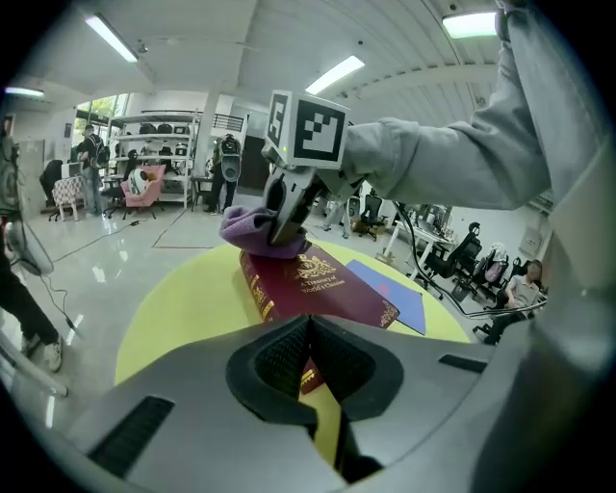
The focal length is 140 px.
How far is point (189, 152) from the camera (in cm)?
221.1
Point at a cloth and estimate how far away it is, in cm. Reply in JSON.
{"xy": [244, 228], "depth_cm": 16.8}
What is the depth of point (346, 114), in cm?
11.4
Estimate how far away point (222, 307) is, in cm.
17.1
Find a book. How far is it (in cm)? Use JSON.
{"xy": [311, 283], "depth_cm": 19.8}
